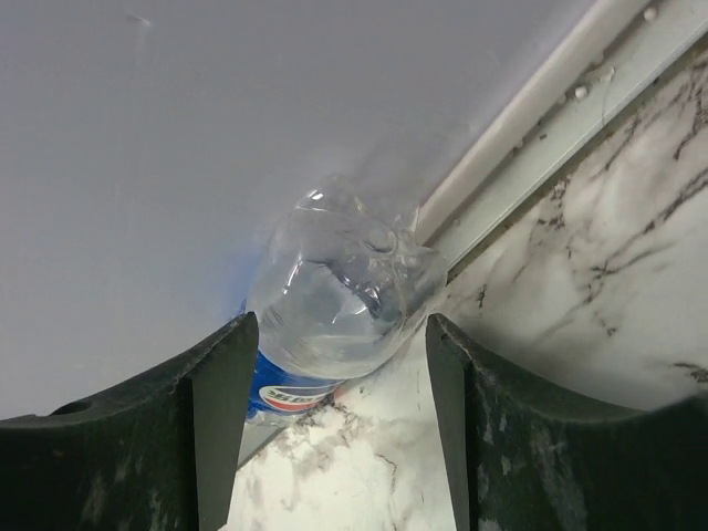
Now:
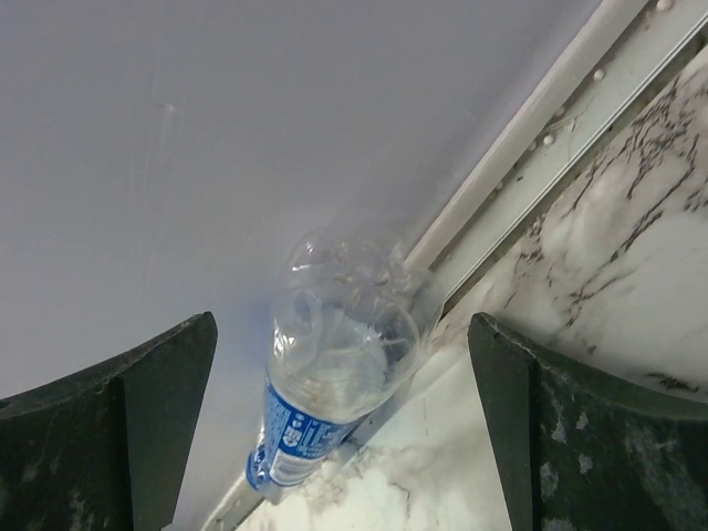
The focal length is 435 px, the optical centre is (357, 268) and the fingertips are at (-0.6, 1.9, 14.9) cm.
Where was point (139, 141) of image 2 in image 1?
[113, 61]
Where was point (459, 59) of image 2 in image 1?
out of view
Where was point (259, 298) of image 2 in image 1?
[253, 248]
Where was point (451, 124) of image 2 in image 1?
[471, 67]
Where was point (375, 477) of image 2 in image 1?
[362, 447]
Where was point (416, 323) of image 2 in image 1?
[405, 299]
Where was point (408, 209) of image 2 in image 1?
[416, 165]
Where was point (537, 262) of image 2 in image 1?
[556, 230]
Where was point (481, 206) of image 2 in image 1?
[497, 166]
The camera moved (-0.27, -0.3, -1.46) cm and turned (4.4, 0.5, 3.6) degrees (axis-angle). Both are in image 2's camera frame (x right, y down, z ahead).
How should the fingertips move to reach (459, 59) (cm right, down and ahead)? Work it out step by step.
Match in image 1: out of view, so can't triangulate
Depth by eye ≈ 13.4 cm
Right of the camera = (x - centre x) · depth / focal length = (459 - 357) · 13.4 / 435 = 3.1 cm
Down from the camera = (y - centre y) · depth / focal length = (59 - 268) · 13.4 / 435 = -6.4 cm
From the fingertips = (right, down, depth) - fingertips = (3.1, -6.4, 13.4) - (-0.6, 1.9, 14.9) = (3.7, -8.3, -1.5) cm
Between the fingers? no
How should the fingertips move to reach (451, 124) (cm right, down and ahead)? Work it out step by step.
Match in image 1: (471, 67)
Lens distortion: small
With the camera's turn undone = (471, 67) rotated by (-4.4, -0.5, -3.6) degrees = (452, 100)
Shift in y = 100 - 124 = -24 px
Pixels from centre = 100 - 268 = -168 px
Depth = (focal length · move down - pixels from centre · move ahead) / shift = (435 · (-0.3) - (-168) · (-1.46)) / (-24) = (-130.5 - 245.28) / (-24) = -375.78 / (-24) = 15.7 cm
Right of the camera = (x - centre x) · depth / focal length = (451 - 357) · 15.7 / 435 = 3.4 cm
Down from the camera = (y - centre y) · depth / focal length = (124 - 268) · 15.7 / 435 = -5.2 cm
From the fingertips = (right, down, depth) - fingertips = (3.4, -5.2, 15.7) - (-0.6, 1.9, 14.9) = (4.0, -7.1, 0.8) cm
Between the fingers? no
